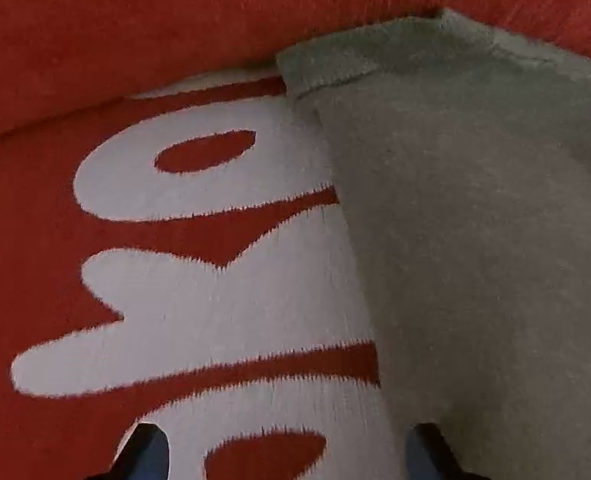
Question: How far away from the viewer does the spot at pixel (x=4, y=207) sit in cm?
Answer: 20.6 centimetres

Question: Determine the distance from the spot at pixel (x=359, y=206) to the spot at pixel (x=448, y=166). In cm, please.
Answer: 4.1 centimetres

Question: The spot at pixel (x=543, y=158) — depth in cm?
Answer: 18.9 centimetres

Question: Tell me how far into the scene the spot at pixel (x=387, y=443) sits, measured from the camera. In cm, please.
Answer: 13.4 centimetres

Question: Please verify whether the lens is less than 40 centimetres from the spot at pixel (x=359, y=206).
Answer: yes

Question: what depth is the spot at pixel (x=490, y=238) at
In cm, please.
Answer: 16.7 centimetres

